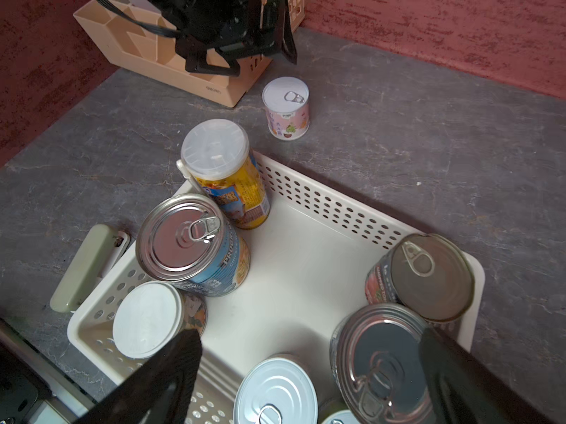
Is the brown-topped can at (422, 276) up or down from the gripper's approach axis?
Down.
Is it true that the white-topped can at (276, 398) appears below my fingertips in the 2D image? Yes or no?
Yes.
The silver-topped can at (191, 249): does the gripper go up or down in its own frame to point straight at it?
Down.
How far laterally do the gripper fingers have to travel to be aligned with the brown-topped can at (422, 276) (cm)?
Right: 10.3 centimetres.
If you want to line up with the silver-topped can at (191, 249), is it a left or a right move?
Left.
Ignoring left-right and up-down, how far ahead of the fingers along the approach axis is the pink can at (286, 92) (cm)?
36.4 centimetres.
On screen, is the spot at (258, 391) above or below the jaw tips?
Below.
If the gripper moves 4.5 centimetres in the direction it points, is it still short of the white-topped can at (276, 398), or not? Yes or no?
Yes.
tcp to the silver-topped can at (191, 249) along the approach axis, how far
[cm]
12.6 centimetres.
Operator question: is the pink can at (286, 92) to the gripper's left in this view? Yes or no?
Yes.
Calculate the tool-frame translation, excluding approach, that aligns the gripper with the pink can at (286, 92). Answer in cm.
Left: 3.7 centimetres, up: 7.2 centimetres.
